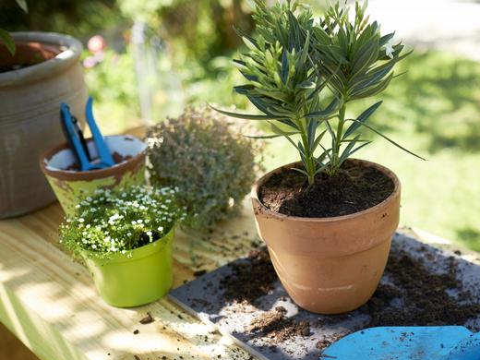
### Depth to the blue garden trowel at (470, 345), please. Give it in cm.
About 91.4 centimetres.

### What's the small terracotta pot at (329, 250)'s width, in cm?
About 15.8 centimetres.

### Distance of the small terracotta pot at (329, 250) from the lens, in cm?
About 95.7 centimetres.

